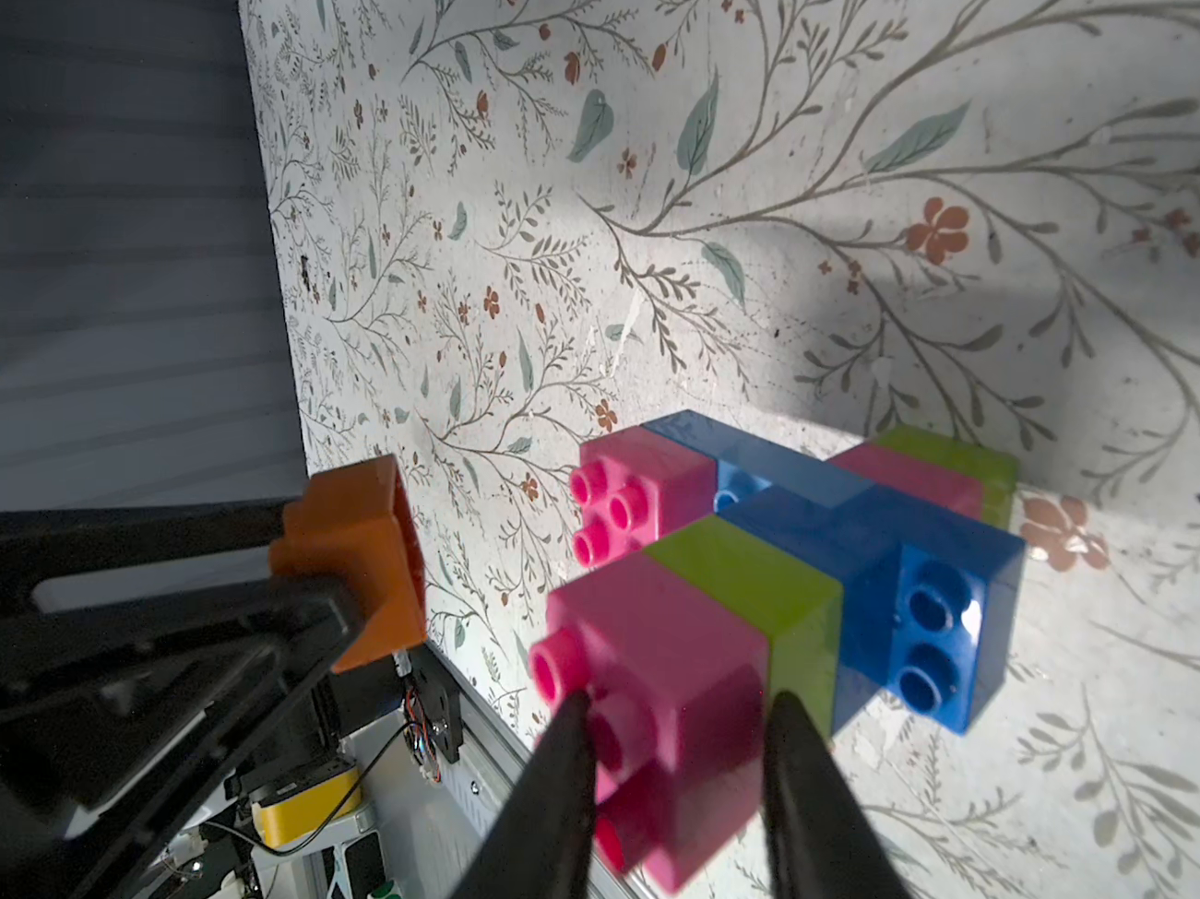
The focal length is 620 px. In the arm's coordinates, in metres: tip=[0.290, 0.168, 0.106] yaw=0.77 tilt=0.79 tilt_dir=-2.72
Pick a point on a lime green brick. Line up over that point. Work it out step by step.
Lime green brick: pixel (965, 458)
Where the gripper would land: (694, 725)
Offset right in the image ≈ 0.004 m
Offset up in the image ≈ 0.017 m
Image right, in the arm's axes = (cos(yaw), sin(yaw)) = (cos(0.77), sin(0.77)) = (0.718, 0.696)
Image up, in the arm's axes = (-sin(yaw), cos(yaw)) = (-0.696, 0.718)
Move = offset right × image right + offset up × image up = 0.004 × (0.718, 0.696) + 0.017 × (-0.696, 0.718) = (-0.009, 0.015) m
Goal = tip + move = (0.290, 0.168) + (-0.009, 0.015) = (0.281, 0.183) m
Distance to move = √((-0.009)² + 0.015²) = 0.017 m
Lined up already (within 0.02 m)? 0.017 < 0.02, so yes
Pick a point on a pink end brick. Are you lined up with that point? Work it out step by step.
Pink end brick: pixel (638, 485)
Where the gripper would land: (694, 725)
Offset right in the image ≈ -0.045 m
Offset up in the image ≈ 0.015 m
Image right, in the arm's axes = (cos(yaw), sin(yaw)) = (cos(0.77), sin(0.77)) = (0.718, 0.696)
Image up, in the arm's axes = (-sin(yaw), cos(yaw)) = (-0.696, 0.718)
Move = offset right × image right + offset up × image up = -0.045 × (0.718, 0.696) + 0.015 × (-0.696, 0.718) = (-0.043, -0.021) m
Goal = tip + move = (0.290, 0.168) + (-0.043, -0.021) = (0.247, 0.147) m
Distance to move = √((-0.043)² + (-0.021)²) = 0.048 m
Lined up (within 0.02 m)? 0.048 ≥ 0.02, so no
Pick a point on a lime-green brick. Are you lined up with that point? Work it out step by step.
Lime-green brick: pixel (786, 597)
Where the gripper would land: (694, 725)
Offset right in the image ≈ 0.005 m
Offset up in the image ≈ 0.015 m
Image right, in the arm's axes = (cos(yaw), sin(yaw)) = (cos(0.77), sin(0.77)) = (0.718, 0.696)
Image up, in the arm's axes = (-sin(yaw), cos(yaw)) = (-0.696, 0.718)
Move = offset right × image right + offset up × image up = 0.005 × (0.718, 0.696) + 0.015 × (-0.696, 0.718) = (-0.007, 0.014) m
Goal = tip + move = (0.290, 0.168) + (-0.007, 0.014) = (0.283, 0.182) m
Distance to move = √((-0.007)² + 0.014²) = 0.016 m
Lined up (within 0.02 m)? 0.016 < 0.02, so yes
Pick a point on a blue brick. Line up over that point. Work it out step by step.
Blue brick: pixel (755, 466)
Where the gripper would land: (694, 725)
Offset right in the image ≈ -0.028 m, after correcting for the viewing angle (in raw pixels, the point is right of the landing spot)
Offset up in the image ≈ 0.019 m
Image right, in the arm's axes = (cos(yaw), sin(yaw)) = (cos(0.77), sin(0.77)) = (0.718, 0.696)
Image up, in the arm's axes = (-sin(yaw), cos(yaw)) = (-0.696, 0.718)
Move = offset right × image right + offset up × image up = -0.028 × (0.718, 0.696) + 0.019 × (-0.696, 0.718) = (-0.033, -0.006) m
Goal = tip + move = (0.290, 0.168) + (-0.033, -0.006) = (0.257, 0.162) m
Distance to move = √((-0.033)² + (-0.006)²) = 0.034 m
Lined up already (within 0.02 m)? 0.034 ≥ 0.02, so no
